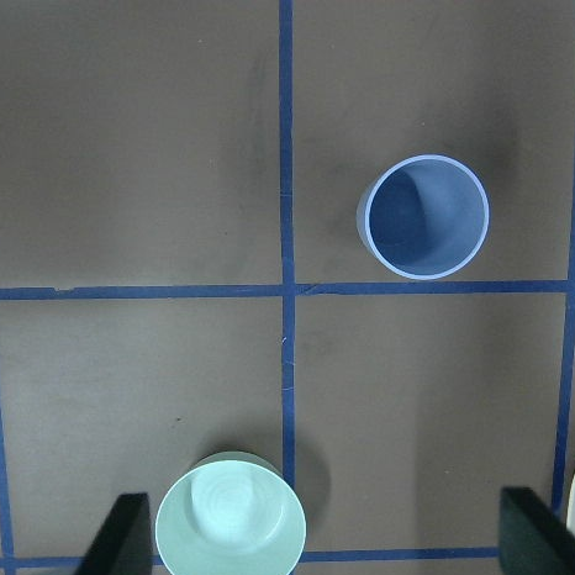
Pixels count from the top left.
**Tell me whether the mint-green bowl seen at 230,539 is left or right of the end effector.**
Left

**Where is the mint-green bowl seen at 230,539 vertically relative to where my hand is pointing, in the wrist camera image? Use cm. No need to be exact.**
Down: 19 cm

